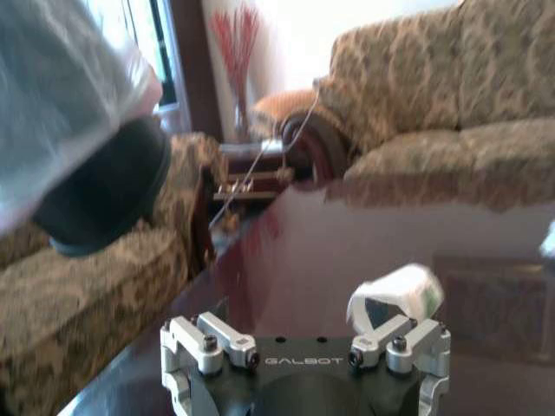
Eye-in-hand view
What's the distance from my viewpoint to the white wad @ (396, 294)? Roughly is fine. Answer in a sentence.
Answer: The distance between the lens and the white wad @ (396, 294) is 29cm.
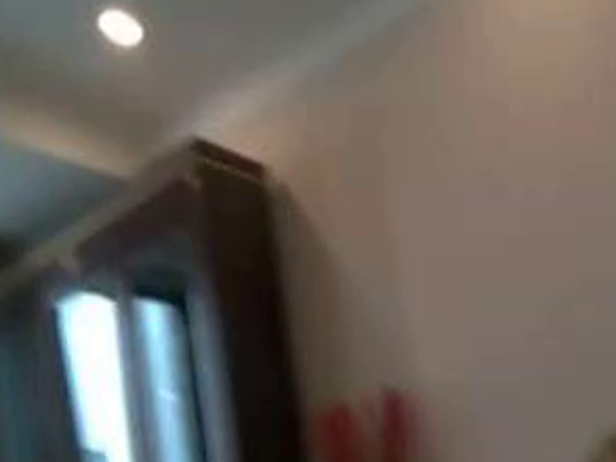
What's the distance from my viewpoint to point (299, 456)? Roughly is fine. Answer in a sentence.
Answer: The distance between the lens and point (299, 456) is 269cm.
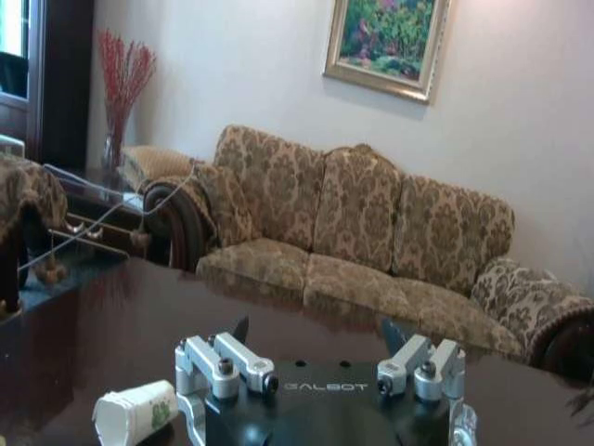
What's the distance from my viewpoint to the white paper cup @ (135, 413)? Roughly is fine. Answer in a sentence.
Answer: The distance between the lens and the white paper cup @ (135, 413) is 41cm.
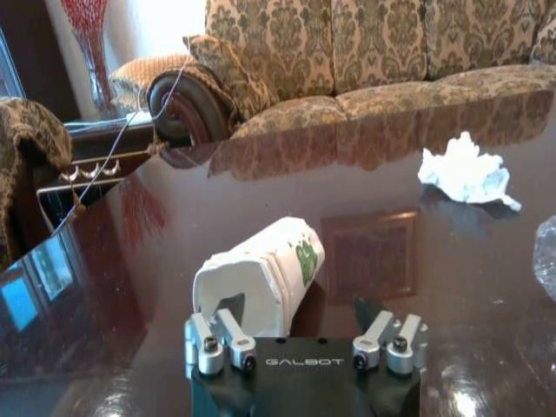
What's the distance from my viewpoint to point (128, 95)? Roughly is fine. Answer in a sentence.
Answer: The distance between the lens and point (128, 95) is 158cm.
